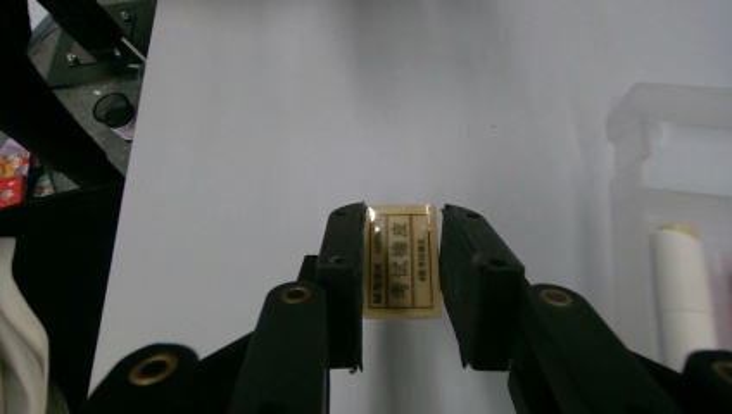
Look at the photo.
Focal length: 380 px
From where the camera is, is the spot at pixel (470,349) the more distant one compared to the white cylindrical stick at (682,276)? no
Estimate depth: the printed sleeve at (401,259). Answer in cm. I'd say 9 centimetres.
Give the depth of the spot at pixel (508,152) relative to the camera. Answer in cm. Depth: 15 centimetres.
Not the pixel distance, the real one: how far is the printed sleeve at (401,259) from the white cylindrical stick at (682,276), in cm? They're about 10 centimetres apart.
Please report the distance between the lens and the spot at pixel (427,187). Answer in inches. Close to 6 inches.
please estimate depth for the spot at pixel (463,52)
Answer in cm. It's about 17 centimetres away.
